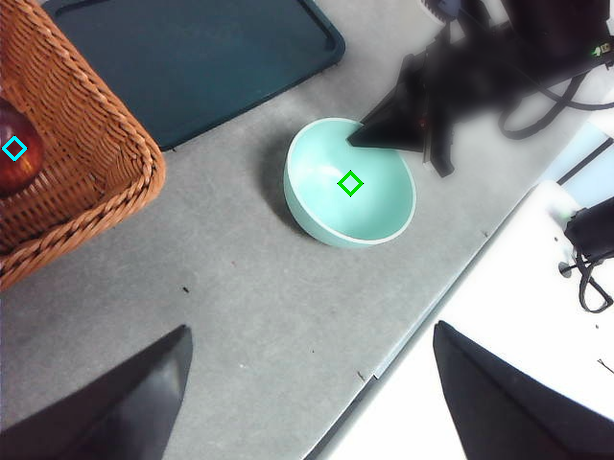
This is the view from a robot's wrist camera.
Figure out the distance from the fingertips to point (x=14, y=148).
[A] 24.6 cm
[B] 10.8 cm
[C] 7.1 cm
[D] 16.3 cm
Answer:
[A]
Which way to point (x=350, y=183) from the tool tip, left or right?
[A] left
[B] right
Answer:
[B]
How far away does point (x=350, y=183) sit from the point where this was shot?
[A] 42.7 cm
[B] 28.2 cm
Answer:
[A]
